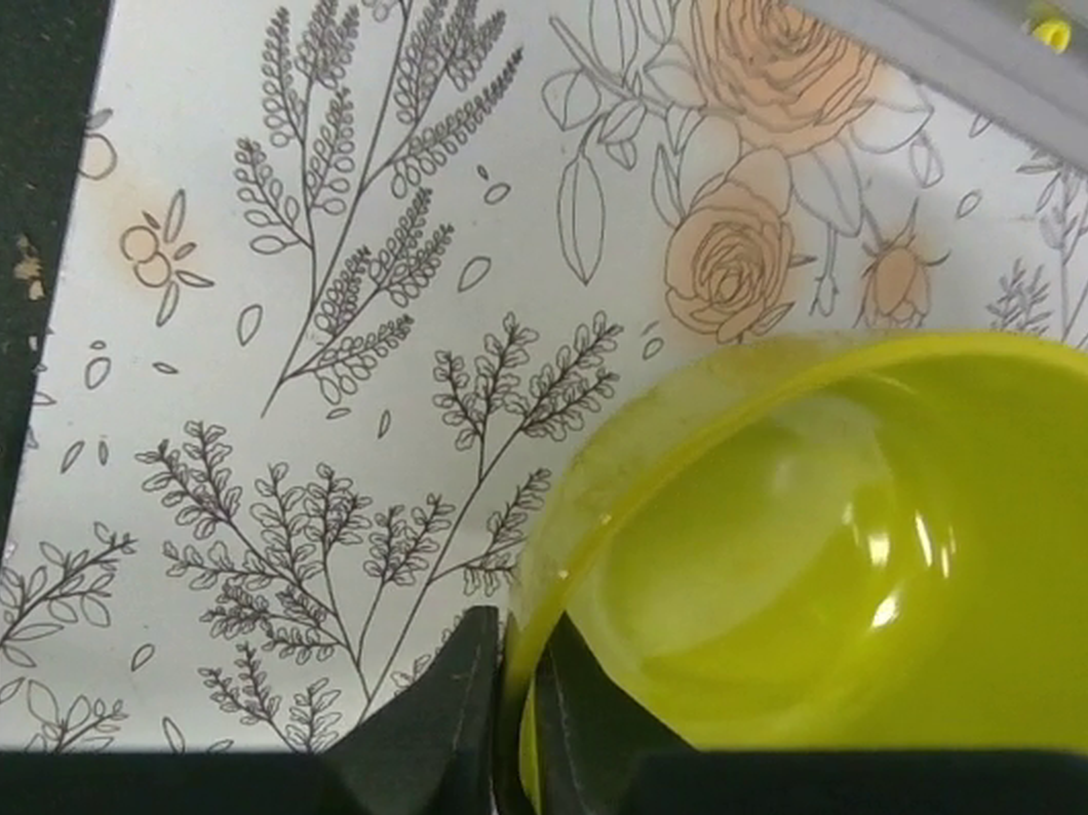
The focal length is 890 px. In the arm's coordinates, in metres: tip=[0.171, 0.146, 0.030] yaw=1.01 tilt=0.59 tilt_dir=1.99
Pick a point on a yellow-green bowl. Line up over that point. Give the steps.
Yellow-green bowl: at (865, 553)
Where the gripper would land: (485, 562)
Offset right in the image ~ 0.072 m
Offset up in the image ~ -0.001 m
Image right, in the arm's axes = (cos(yaw), sin(yaw)) = (cos(1.01), sin(1.01)) = (0.532, 0.847)
Image up, in the arm's axes = (-sin(yaw), cos(yaw)) = (-0.847, 0.532)
Move = offset right * image right + offset up * image up = 0.072 * (0.532, 0.847) + (-0.001) * (-0.847, 0.532) = (0.039, 0.060) m
Goal = tip + move = (0.171, 0.146) + (0.039, 0.060) = (0.210, 0.206) m
Distance to move = sqrt(0.039**2 + 0.060**2) = 0.072 m
Lined up before moving (within 0.02 m)? 0.072 >= 0.02, so no
